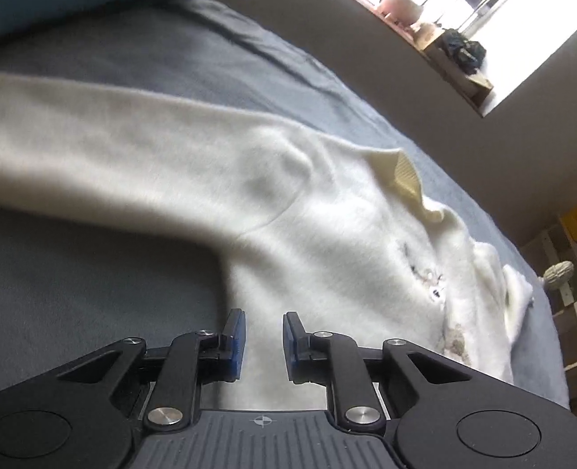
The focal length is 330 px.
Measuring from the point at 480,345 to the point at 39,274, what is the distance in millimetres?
493

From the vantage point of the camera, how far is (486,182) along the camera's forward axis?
1.407 meters

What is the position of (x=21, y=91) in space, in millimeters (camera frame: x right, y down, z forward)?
(-223, -126, 194)

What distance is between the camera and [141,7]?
38.5cm

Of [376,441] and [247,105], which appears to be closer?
[376,441]

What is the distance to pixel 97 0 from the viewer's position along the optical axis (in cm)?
27.2

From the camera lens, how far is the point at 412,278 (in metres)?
0.355

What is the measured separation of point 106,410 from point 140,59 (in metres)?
0.374

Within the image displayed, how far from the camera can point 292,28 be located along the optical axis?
1100mm

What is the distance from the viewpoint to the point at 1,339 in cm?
12.3

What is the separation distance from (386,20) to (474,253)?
1.070m

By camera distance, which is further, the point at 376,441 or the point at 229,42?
the point at 229,42

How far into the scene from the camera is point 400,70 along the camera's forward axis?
3.806ft

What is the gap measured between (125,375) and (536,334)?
2.883 ft

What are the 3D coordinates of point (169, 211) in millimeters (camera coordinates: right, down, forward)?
(-85, -17, 227)

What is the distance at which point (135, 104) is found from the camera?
0.266 meters

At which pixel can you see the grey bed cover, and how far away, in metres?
(39,304), 0.147 metres
